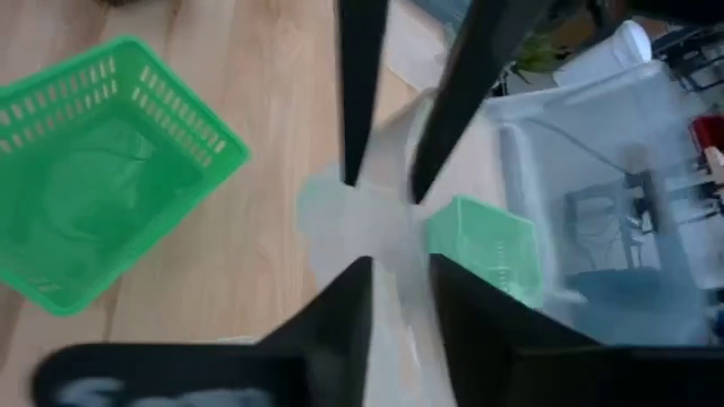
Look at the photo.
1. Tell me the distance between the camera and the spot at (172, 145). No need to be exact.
approximately 11 in
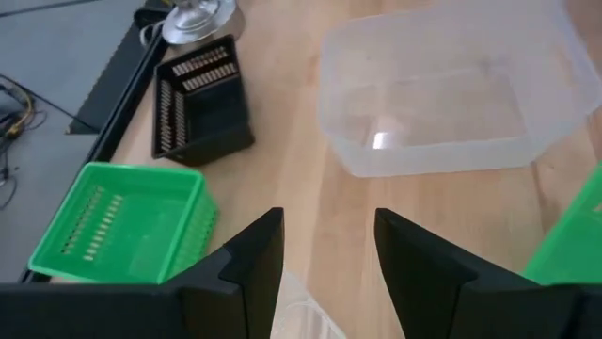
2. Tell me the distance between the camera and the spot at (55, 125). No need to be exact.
approximately 80 in
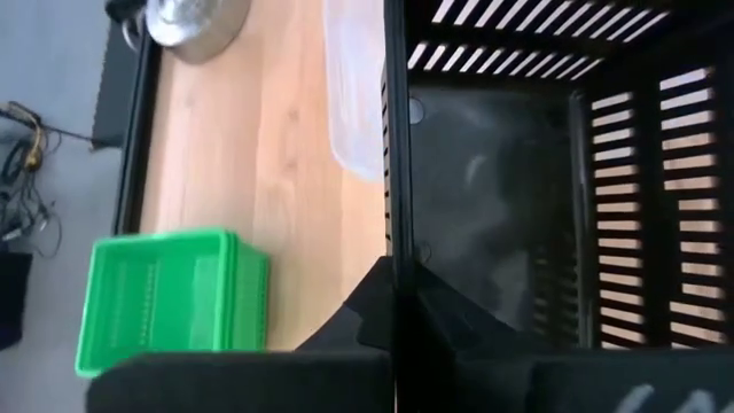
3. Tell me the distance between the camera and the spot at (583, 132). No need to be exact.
approximately 8 in
